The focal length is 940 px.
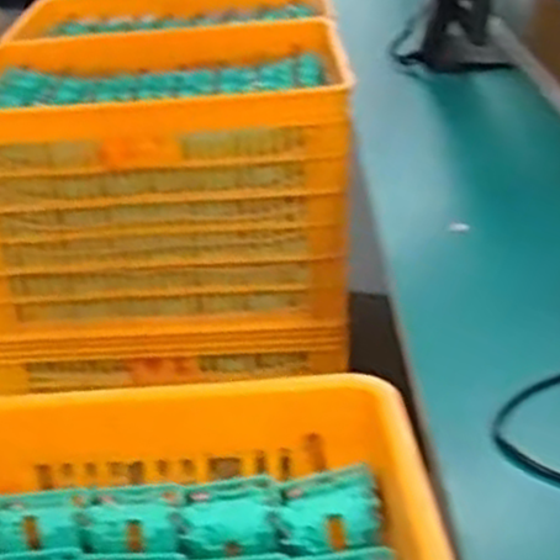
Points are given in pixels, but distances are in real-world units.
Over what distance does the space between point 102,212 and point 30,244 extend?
0.448 feet

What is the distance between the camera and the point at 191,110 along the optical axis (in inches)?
57.35

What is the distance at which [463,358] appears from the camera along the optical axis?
1.457 metres

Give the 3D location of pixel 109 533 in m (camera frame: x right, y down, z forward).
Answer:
(-0.129, 0.193, 0.696)

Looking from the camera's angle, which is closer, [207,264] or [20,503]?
[20,503]

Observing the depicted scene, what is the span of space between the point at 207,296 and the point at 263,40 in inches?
20.09

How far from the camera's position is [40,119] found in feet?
4.789

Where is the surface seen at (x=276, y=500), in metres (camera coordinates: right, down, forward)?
(-0.002, 0.169, 0.714)

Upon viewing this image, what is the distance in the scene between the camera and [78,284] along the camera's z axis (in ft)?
5.263

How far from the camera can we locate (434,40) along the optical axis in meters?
1.684

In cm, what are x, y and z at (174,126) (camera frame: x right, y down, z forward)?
(-16.4, -23.7, 146.2)

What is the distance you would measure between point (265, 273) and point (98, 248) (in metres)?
0.285

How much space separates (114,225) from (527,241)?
64.6 centimetres

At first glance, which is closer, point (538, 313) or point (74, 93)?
point (538, 313)

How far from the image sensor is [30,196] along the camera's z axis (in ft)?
4.925

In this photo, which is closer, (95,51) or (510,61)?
(510,61)

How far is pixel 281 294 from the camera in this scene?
1.595 meters

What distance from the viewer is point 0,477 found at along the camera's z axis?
0.738 metres

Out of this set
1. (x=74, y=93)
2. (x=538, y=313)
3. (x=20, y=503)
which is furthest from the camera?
(x=74, y=93)

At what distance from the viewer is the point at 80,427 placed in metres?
0.737

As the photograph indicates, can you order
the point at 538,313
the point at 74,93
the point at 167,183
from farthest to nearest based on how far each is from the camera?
the point at 74,93, the point at 167,183, the point at 538,313

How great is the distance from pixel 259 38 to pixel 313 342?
0.584 meters

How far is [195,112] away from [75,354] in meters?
0.501
